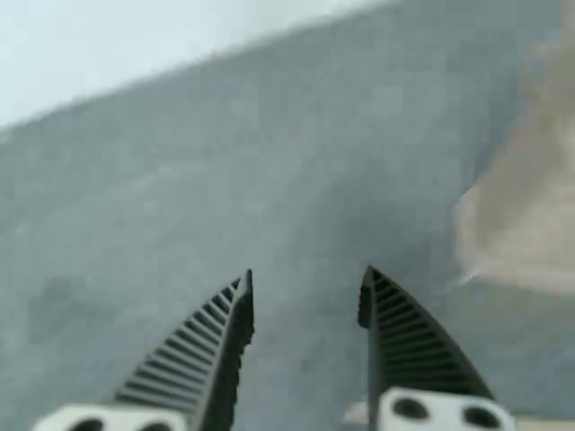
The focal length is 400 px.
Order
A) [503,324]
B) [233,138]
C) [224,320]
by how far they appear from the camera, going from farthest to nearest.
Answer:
[233,138] → [503,324] → [224,320]

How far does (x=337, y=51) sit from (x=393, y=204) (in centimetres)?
16.5

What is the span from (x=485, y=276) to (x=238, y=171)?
0.206 meters

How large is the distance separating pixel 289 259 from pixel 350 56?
202 mm

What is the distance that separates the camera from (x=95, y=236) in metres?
0.340

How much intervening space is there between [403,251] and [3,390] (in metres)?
0.312

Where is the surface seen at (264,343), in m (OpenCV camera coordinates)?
(-0.015, 0.089, 0.284)

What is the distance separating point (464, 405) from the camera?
7.3cm

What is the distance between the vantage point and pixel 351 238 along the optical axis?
1.005ft

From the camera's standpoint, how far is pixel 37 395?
29.2 centimetres

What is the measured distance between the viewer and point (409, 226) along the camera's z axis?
303mm

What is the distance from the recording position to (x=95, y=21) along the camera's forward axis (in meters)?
0.347

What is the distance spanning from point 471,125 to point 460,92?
3.4 centimetres

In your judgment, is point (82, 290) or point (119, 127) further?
point (119, 127)

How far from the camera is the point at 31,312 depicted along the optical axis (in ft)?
1.044

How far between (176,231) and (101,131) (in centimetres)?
13.8

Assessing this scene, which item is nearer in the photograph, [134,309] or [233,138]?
[134,309]

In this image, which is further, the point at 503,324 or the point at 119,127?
the point at 119,127

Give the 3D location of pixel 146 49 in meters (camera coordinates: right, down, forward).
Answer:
(-0.130, -0.157, 0.383)

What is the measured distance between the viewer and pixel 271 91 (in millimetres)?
376

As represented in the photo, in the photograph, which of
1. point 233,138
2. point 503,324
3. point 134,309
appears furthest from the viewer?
point 233,138

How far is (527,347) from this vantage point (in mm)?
259

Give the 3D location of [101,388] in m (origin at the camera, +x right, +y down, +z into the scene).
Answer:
(-0.130, 0.121, 0.287)
